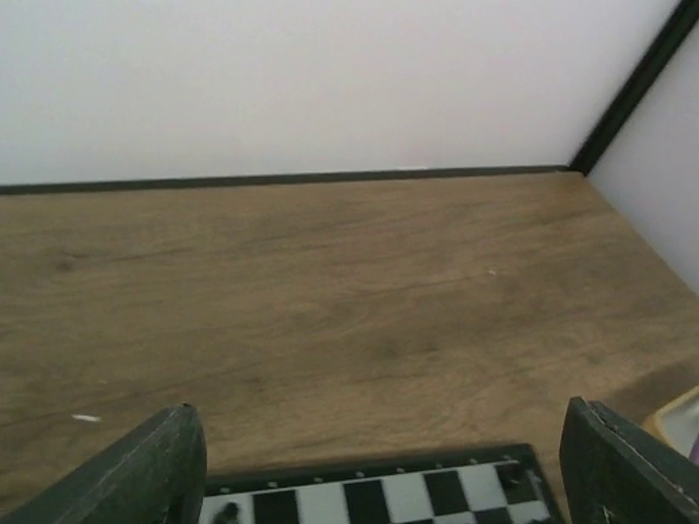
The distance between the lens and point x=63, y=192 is 0.542 m.
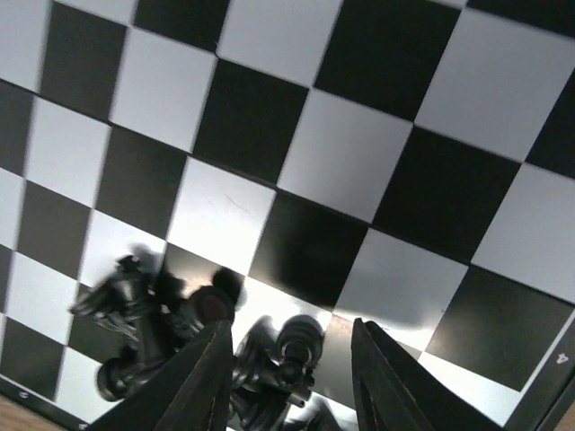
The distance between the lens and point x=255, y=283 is 0.121 m.
